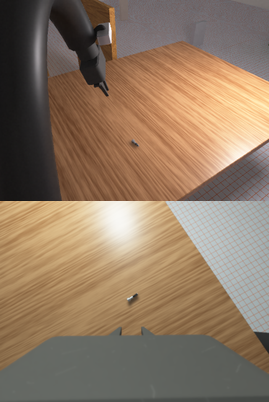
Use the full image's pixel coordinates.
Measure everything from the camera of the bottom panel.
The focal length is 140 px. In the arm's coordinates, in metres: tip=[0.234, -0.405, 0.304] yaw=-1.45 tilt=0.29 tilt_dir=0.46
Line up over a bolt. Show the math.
Bolt: at (132, 297)
Spot straight below the gripper: (140, 325)
Offset right in the picture ~ -0.021 m
Offset up in the picture ~ 0.080 m
Picture right, in the arm's axes = (cos(yaw), sin(yaw)) = (cos(-1.45), sin(-1.45)) = (0.121, -0.993)
Picture up, in the arm's axes = (-sin(yaw), cos(yaw)) = (0.993, 0.121)
Move = offset right * picture right + offset up * picture up = -0.021 * (0.121, -0.993) + 0.080 * (0.993, 0.121) = (0.077, 0.031) m
Goal = tip + move = (0.234, -0.405) + (0.077, 0.031) = (0.311, -0.374) m
Distance to move = sqrt(0.077**2 + 0.031**2) = 0.083 m
Lined up before moving (within 0.02 m)? 0.083 >= 0.02, so no
